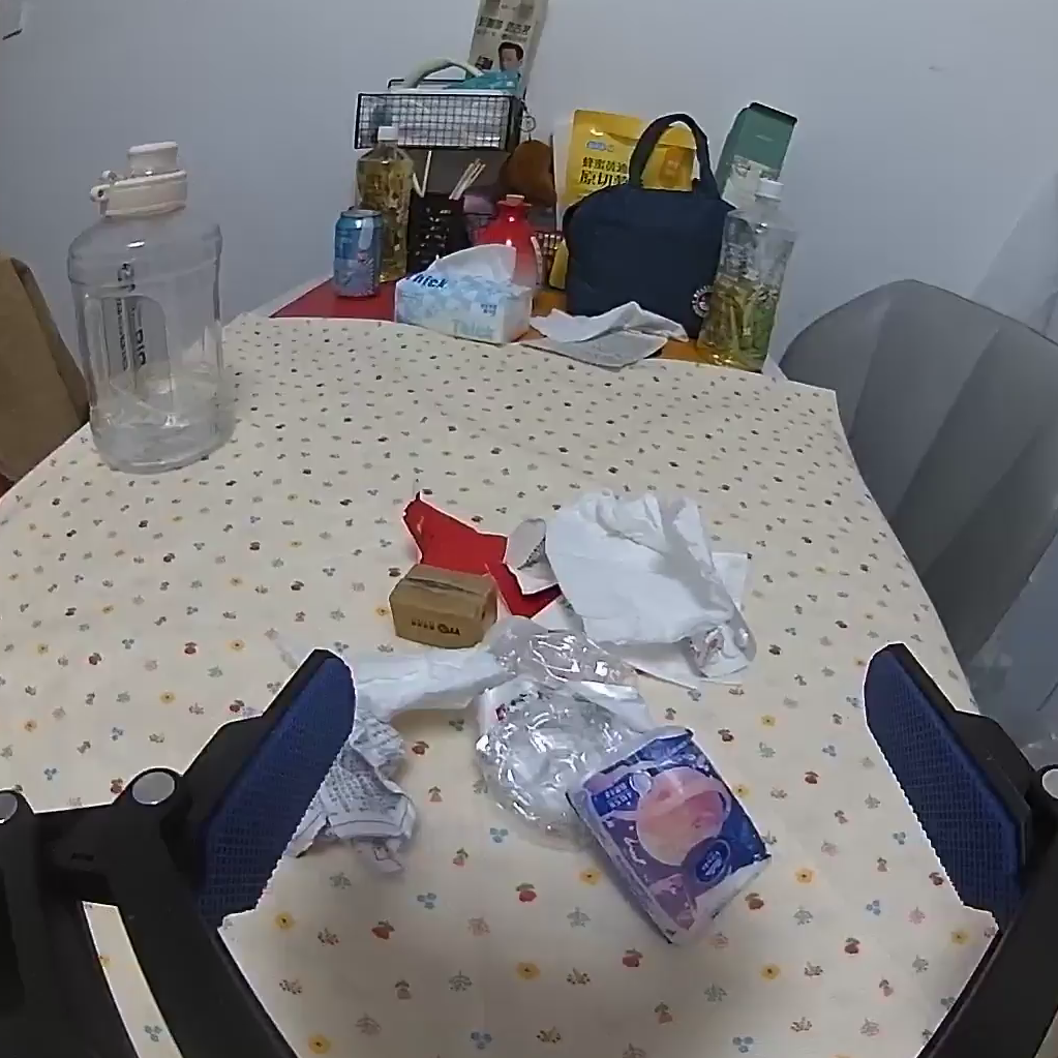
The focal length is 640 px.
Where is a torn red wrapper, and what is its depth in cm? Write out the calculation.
Position in the image: (448, 543)
Edges: (403, 515), (552, 600)
Size in pixels = sqrt((552 - 403)**2 + (600 - 515)**2) = 172 px
Physical size ~ 9.4 cm
Distance = focal length * physical size / size in pixels = 640 * 9.4 / 172 = 35.0 cm
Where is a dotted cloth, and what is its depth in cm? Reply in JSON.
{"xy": [477, 1000], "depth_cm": 15.7}
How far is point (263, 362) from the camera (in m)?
0.560
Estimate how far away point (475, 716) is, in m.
0.270
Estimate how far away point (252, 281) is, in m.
1.089
